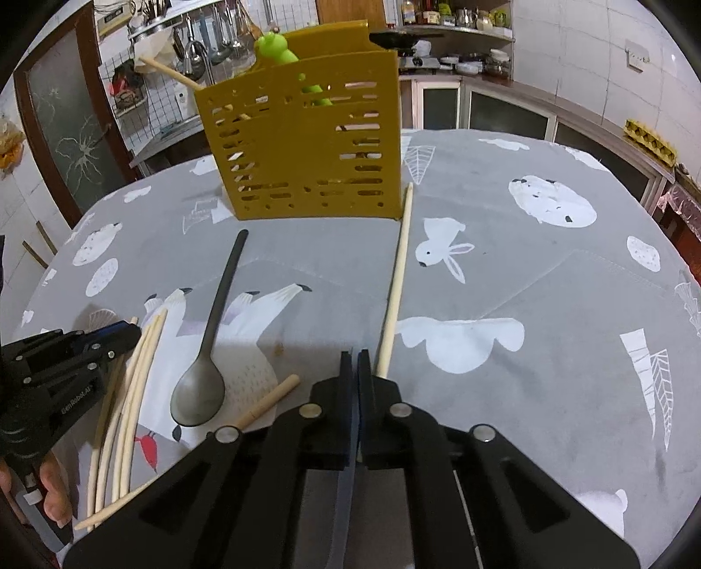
- What's the depth of the spot at x=358, y=482 in this frame? In centimetres, please. Tell me briefly.
- That's 9.5 cm.
- Point to a thin grey-blue strip, then give the depth in centimetres.
- x=346, y=477, 9.7 cm
